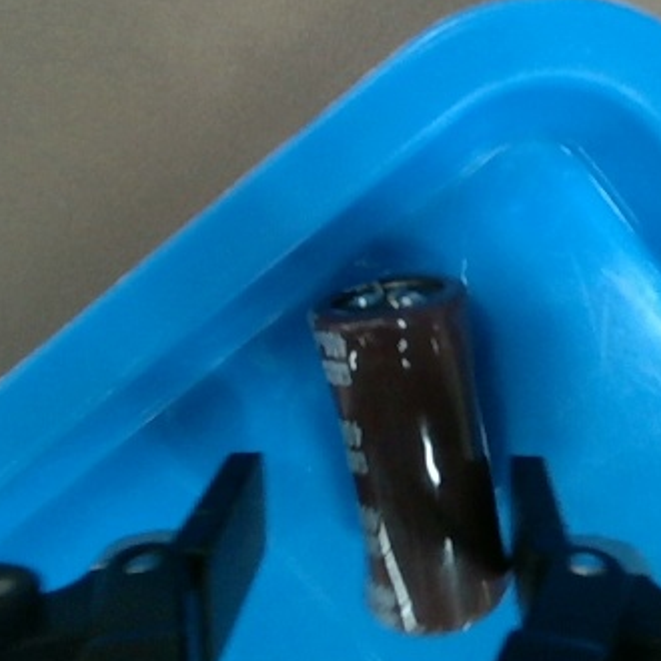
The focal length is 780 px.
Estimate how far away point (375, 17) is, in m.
0.15
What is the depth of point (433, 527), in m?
0.14
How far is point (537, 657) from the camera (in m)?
0.09
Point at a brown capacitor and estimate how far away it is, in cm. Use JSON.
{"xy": [411, 441], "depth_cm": 13.3}
